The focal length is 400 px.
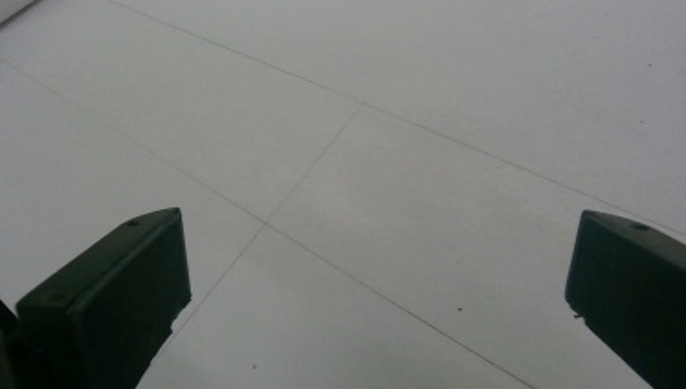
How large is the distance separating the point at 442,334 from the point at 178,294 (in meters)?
0.117

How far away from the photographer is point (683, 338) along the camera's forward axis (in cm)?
6.8

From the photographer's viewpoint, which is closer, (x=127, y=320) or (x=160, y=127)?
(x=127, y=320)

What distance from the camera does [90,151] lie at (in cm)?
25.0

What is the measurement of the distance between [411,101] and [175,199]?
0.478 feet

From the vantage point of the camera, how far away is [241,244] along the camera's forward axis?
7.92 inches

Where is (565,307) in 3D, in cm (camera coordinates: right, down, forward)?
(9.2, 4.7, 16.4)

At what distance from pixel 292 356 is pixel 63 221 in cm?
16.0

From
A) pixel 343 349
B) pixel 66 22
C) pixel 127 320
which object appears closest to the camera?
pixel 127 320

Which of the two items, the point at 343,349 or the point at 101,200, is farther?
the point at 101,200

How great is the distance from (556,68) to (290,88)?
0.513ft

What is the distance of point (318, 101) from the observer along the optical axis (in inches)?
9.57

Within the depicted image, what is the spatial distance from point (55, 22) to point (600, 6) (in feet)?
1.338

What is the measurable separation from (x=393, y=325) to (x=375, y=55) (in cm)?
16.8

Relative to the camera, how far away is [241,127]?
24.2cm

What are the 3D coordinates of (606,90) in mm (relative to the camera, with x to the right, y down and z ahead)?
(142, -56, 217)

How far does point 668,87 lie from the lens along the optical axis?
0.694ft

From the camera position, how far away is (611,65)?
0.225 m

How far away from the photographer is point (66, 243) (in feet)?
0.713

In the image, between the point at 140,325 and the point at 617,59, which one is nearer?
the point at 140,325

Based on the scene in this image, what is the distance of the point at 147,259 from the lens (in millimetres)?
74

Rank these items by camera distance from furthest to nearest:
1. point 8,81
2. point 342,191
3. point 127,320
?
point 8,81, point 342,191, point 127,320

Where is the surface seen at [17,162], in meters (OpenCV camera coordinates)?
(-0.212, -0.021, 0.255)
